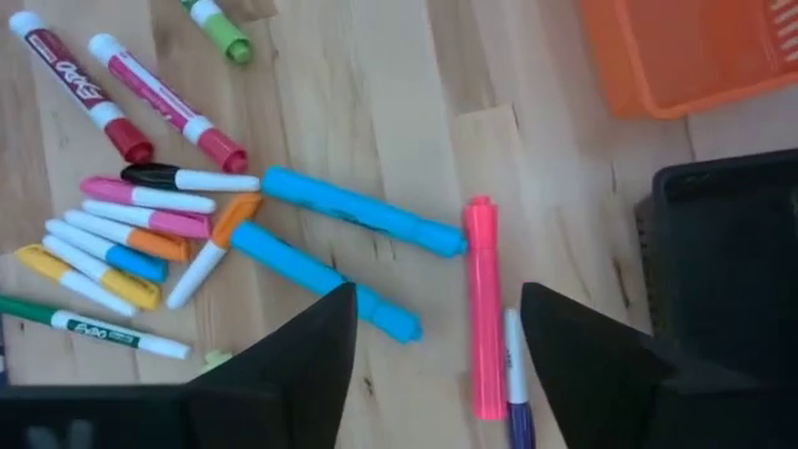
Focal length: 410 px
From this camera angle, which side of the pink marker seen at 106,188 should you avoid searching to find the green marker seen at 226,35: right or left? Format: JSON
Answer:
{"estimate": "left"}
From the camera's viewpoint, on which side of the pink marker seen at 106,188 is the green marker seen at 226,35 located: left or right? Format: JSON
Answer:
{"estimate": "right"}
Reading the image from its top edge downward, does the green marker seen at 226,35 come after the pink marker seen at 106,188? Format: JSON
Answer:
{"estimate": "no"}
